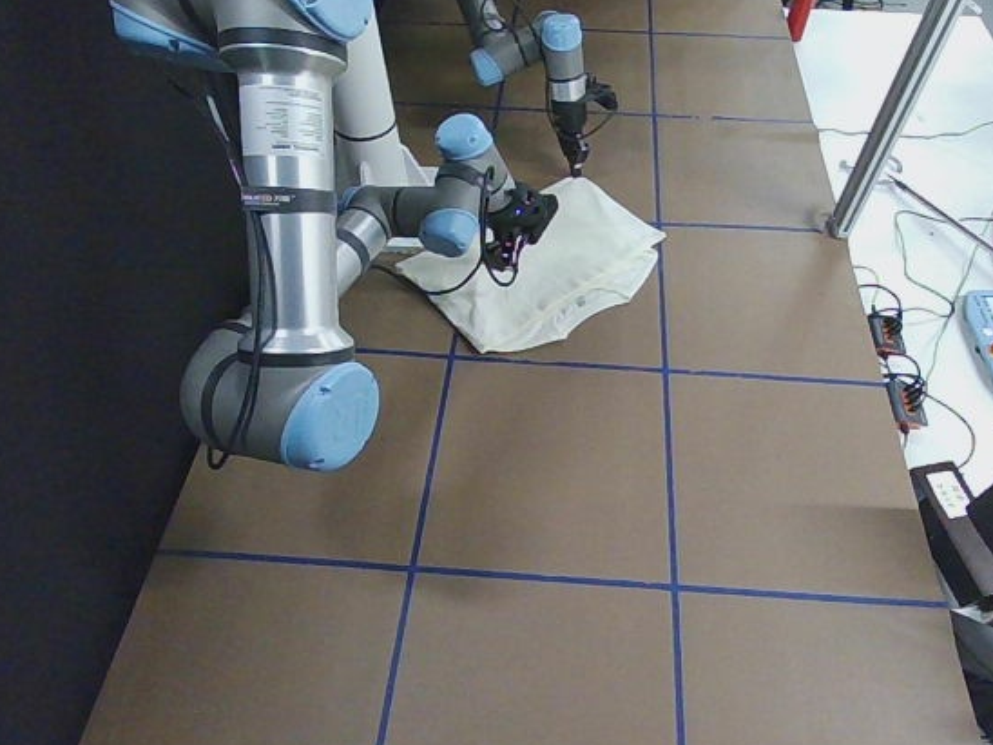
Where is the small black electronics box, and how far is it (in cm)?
(885, 328), 137.7 cm
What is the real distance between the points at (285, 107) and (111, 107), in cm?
47.4
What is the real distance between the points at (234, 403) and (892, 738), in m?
0.924
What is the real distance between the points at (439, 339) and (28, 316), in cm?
63.2
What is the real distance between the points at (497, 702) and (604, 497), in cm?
34.5
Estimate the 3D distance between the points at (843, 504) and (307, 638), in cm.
85.0
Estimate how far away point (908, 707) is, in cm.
91.0
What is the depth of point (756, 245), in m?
1.423
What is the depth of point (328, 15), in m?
0.592
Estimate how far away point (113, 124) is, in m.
0.921
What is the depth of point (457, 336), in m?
1.277
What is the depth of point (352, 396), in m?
0.688
